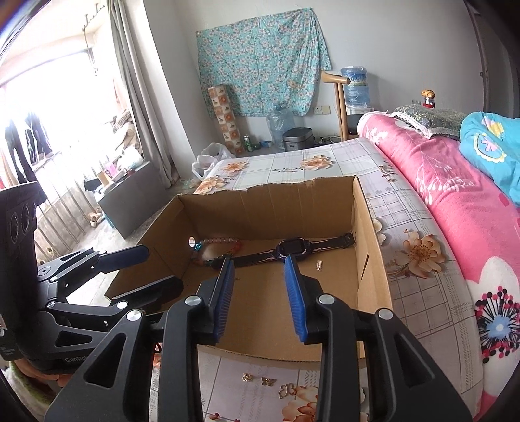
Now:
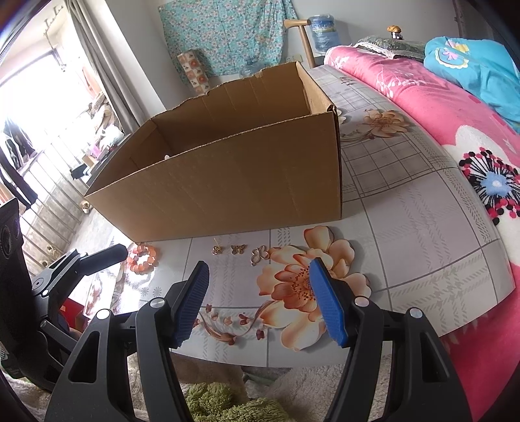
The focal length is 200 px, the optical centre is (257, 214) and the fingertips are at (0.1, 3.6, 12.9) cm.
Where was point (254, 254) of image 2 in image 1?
[283, 389]
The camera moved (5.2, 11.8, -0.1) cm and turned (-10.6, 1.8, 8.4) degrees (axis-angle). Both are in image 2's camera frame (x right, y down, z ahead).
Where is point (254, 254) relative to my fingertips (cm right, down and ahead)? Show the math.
Match in image 1: (283, 389)
Lens distortion: too large to triangulate
Depth ≈ 19.3 cm
Right of the camera = (x − centre x) × depth ÷ focal length = (254 − 257) × 19.3 ÷ 200 = -0.3 cm
Down from the camera = (y − centre y) × depth ÷ focal length = (254 − 214) × 19.3 ÷ 200 = 3.9 cm
From the fingertips = (right, down, depth) − fingertips = (-0.3, 3.9, 19.3) − (0.1, 3.6, 12.9) = (-0.4, 0.3, 6.4) cm
Between the fingers? no
